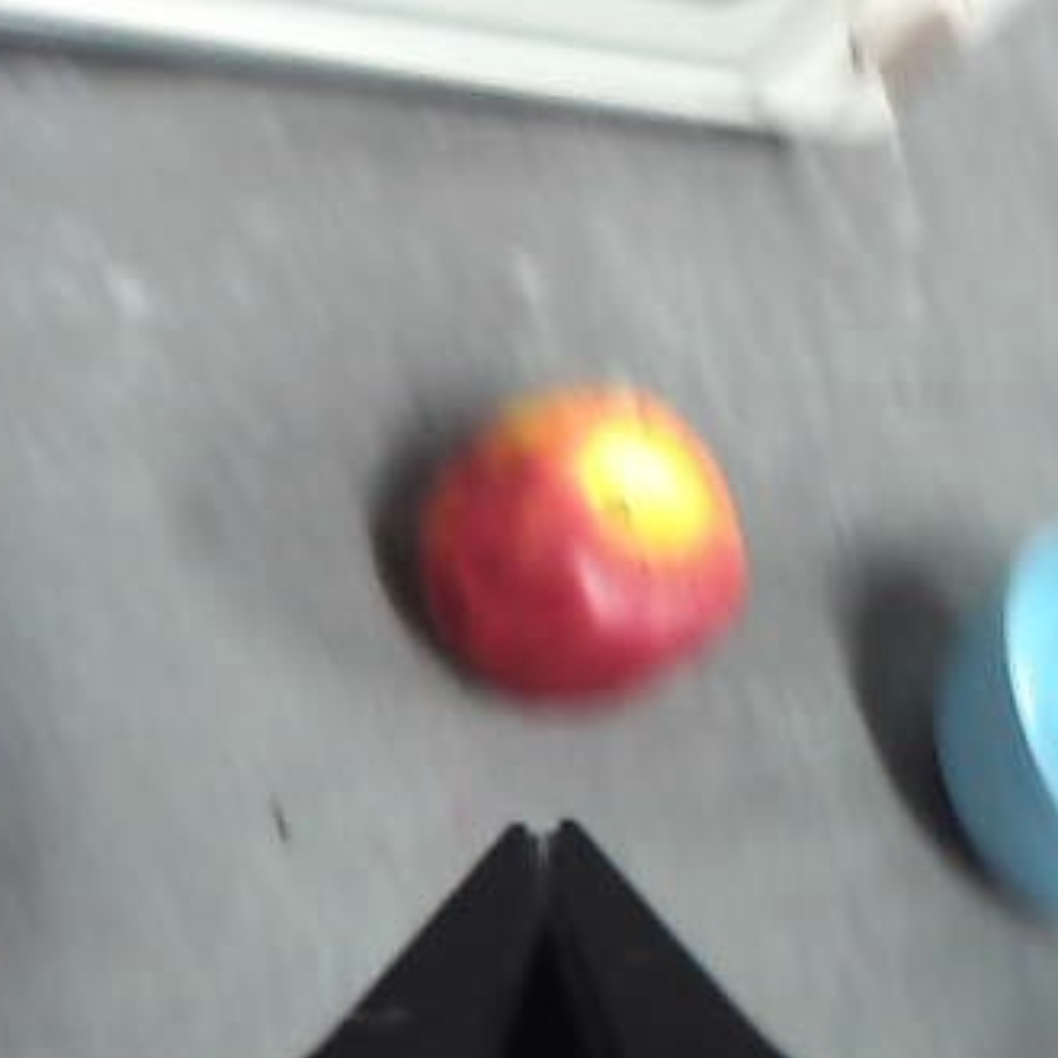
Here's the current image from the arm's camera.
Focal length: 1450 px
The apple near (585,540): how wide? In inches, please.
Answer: 3.1
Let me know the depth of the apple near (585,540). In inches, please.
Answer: 12.7
